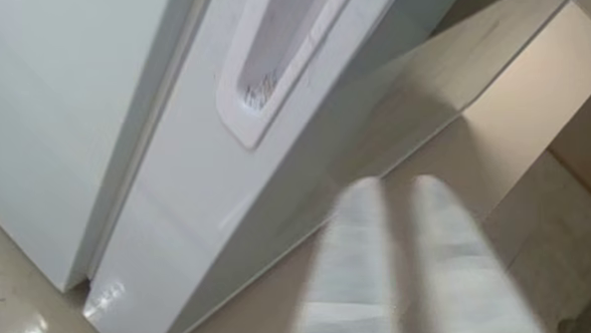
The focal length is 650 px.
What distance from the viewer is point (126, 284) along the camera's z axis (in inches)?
11.00

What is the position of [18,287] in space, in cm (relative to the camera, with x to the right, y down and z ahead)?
(-13.3, 5.9, 31.9)

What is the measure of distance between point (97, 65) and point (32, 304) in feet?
0.531

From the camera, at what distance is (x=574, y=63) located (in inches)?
30.40

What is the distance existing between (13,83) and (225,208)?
0.300 feet

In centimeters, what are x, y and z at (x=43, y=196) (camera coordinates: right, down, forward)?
(-10.1, 1.3, 27.0)

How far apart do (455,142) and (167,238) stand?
0.372 metres

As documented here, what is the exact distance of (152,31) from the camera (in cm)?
18.3

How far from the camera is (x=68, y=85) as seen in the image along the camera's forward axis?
220 millimetres

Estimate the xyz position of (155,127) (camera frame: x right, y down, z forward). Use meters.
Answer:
(-0.044, -0.012, 0.214)

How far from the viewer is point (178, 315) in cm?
26.9

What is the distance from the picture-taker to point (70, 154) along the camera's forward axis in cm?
23.8

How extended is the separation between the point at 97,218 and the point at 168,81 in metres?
0.087

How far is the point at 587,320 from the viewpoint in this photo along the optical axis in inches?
72.08

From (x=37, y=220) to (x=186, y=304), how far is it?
3.01 inches

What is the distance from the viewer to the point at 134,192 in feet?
0.790

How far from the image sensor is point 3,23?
0.229m
